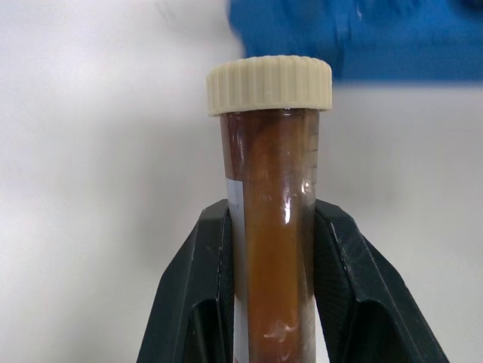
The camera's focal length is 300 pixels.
[INFO] the cream cap at (277,81) max extent: 1.3 inches
[INFO] the cream cap at (277,81) physical width: 0.5 inches
[INFO] the cream cap at (277,81) camera distance: 2.7 inches
